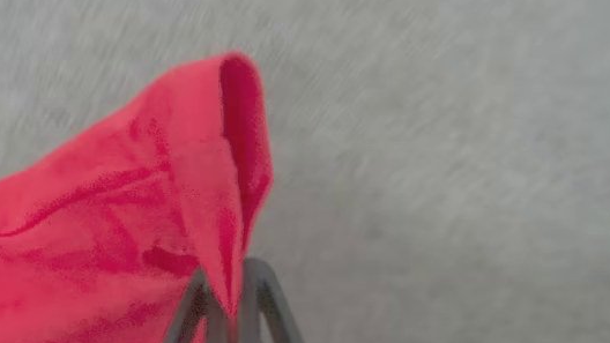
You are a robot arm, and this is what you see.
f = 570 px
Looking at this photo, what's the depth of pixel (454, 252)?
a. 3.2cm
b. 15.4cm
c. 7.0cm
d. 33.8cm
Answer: b
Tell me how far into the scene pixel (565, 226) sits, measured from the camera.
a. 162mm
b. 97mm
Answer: a
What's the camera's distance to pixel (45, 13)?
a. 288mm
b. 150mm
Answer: b
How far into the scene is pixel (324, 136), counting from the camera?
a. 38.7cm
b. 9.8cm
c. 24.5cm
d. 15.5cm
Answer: d
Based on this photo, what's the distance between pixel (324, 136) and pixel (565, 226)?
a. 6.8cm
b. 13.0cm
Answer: a
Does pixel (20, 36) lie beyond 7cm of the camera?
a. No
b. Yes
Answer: b
